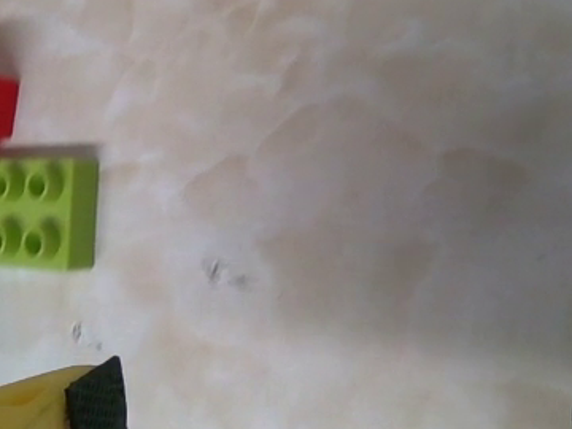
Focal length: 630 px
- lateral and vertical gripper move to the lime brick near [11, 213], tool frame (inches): 3.8 to the left, then 0.8 down
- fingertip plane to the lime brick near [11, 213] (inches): 3.5
